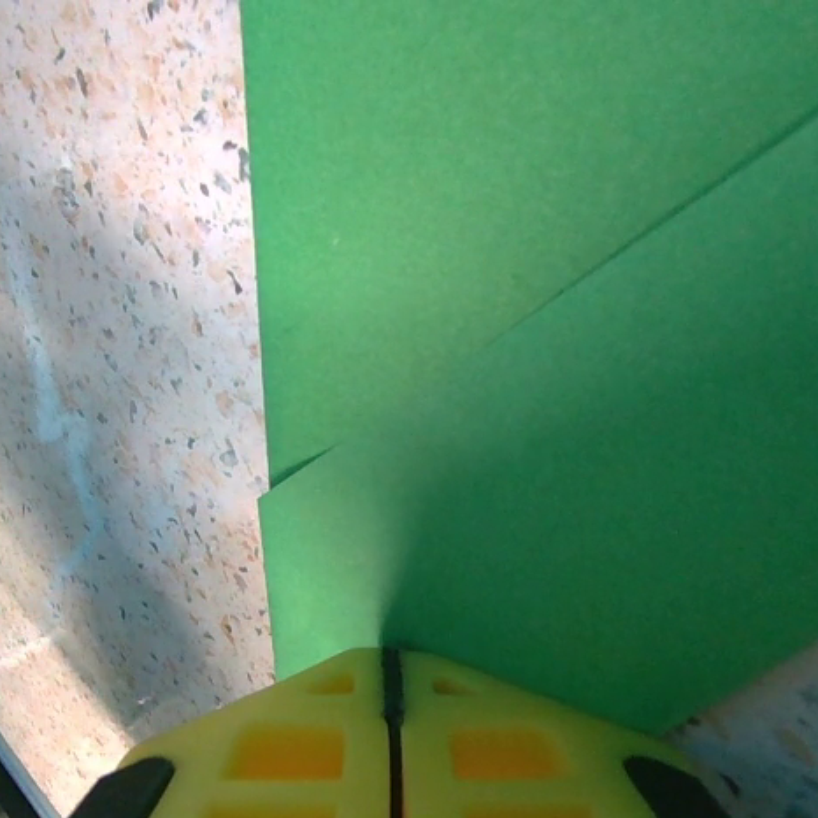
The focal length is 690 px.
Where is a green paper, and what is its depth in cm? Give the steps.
Position in the image: (687, 469)
Edge pixels: (569, 291), (808, 641)
Size in the image = sqrt((808 - 569)**2 + (641 - 291)**2) = 424 px
Real size ~ 3.5 cm
Distance = focal length * real size / size in the image = 690 * 3.5 / 424 = 5.7 cm
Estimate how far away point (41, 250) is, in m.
0.124
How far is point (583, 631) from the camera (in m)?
0.070
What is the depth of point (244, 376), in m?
0.095
